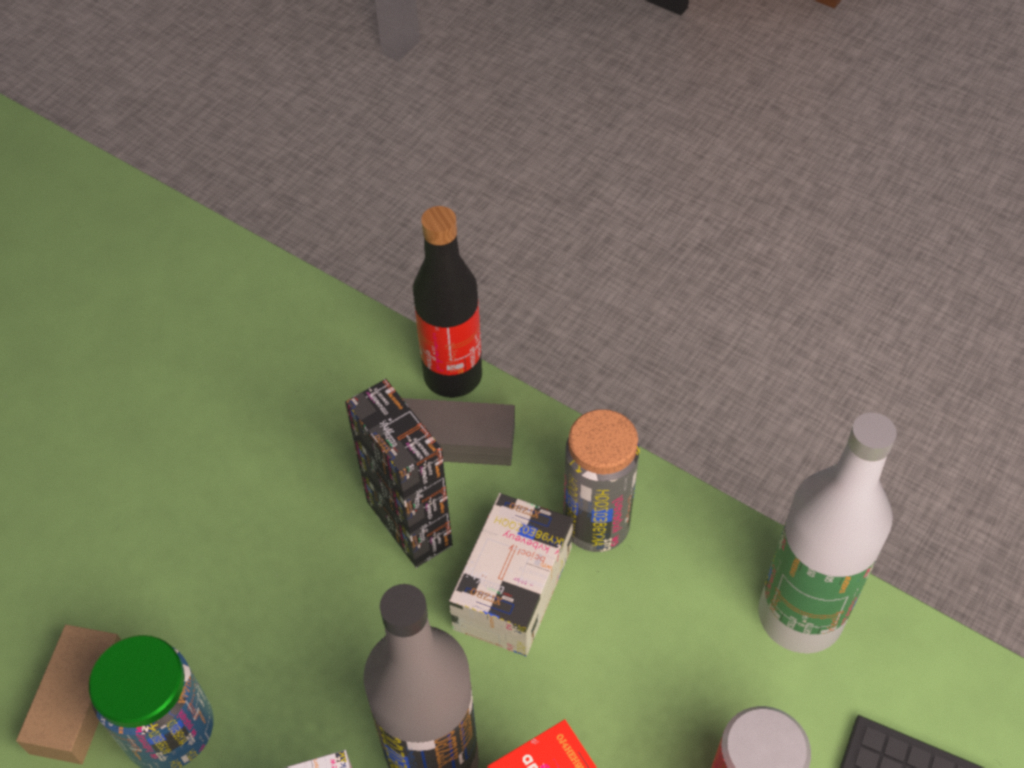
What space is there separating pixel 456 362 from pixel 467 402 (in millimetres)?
40

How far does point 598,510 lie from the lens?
43.74 inches

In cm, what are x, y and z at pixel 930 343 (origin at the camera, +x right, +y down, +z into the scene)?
(74.0, -7.2, 227.3)

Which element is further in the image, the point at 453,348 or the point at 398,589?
the point at 453,348

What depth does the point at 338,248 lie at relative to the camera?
7.938 feet

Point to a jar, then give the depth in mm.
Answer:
(151, 702), 987 mm

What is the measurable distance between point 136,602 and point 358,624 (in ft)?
0.668

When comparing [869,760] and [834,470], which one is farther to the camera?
[869,760]

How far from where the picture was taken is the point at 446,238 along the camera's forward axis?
3.640ft

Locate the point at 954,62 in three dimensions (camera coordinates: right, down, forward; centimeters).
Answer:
(92.5, -67.2, 268.6)

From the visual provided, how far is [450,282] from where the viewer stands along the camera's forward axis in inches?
45.32

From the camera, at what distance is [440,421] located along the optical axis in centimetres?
122.7

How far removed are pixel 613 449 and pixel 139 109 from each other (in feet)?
6.222

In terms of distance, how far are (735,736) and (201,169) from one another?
74.66 inches

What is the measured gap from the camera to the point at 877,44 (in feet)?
8.929

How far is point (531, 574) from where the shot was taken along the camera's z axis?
1.102m

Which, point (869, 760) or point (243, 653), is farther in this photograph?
point (243, 653)

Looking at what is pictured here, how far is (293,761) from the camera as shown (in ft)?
3.525
